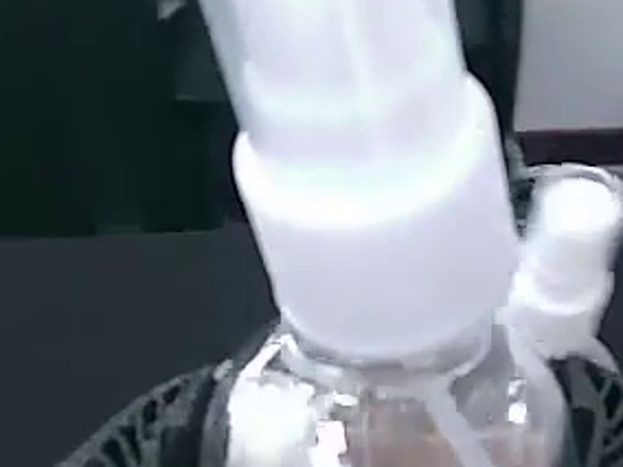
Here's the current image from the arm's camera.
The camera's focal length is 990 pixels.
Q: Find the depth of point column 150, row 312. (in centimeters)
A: 36.6
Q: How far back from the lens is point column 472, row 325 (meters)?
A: 0.099
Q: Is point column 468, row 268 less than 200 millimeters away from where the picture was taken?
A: yes
